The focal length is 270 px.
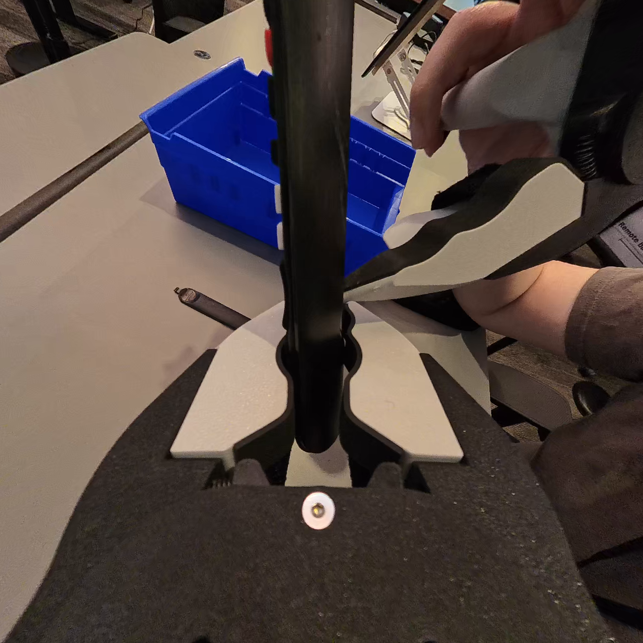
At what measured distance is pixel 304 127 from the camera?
6.3 centimetres

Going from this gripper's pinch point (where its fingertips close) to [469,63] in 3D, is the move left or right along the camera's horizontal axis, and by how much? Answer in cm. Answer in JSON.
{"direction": "right", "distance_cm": 6.8}

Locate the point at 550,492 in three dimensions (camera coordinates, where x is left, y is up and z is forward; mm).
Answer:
(-253, -189, 298)

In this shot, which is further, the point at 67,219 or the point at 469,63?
the point at 67,219

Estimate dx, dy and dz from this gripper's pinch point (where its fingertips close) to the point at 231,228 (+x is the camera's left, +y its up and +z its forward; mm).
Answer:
(120, 117, 218)

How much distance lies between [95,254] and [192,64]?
1.574 feet

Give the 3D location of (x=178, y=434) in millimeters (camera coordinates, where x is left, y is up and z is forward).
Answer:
(35, -27, 66)

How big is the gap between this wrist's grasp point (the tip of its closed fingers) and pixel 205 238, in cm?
26.5

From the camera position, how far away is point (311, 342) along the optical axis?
0.287ft

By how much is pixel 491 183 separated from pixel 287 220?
78 mm

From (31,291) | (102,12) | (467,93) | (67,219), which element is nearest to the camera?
(467,93)

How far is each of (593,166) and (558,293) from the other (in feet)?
0.854

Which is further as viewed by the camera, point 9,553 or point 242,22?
point 242,22

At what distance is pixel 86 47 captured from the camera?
1.559 m

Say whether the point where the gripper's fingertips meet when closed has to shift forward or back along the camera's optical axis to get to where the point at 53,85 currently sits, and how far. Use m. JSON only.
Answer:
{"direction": "forward", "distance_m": 0.245}

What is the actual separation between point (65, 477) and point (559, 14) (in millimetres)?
382

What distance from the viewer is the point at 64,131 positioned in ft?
1.172

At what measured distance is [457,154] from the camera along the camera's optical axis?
71.3cm

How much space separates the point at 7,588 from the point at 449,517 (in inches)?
11.50

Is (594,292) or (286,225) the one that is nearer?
(286,225)

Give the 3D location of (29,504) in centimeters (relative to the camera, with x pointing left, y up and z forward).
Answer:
(21.0, -13.1, 19.4)

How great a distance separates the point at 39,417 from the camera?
0.714 ft

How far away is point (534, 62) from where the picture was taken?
0.097 meters

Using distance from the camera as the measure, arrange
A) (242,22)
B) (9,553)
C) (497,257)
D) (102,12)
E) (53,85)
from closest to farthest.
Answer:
(497,257) → (9,553) → (53,85) → (242,22) → (102,12)

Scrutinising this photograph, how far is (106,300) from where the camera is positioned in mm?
274

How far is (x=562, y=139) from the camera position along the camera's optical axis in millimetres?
97

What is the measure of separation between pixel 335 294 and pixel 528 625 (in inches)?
2.88
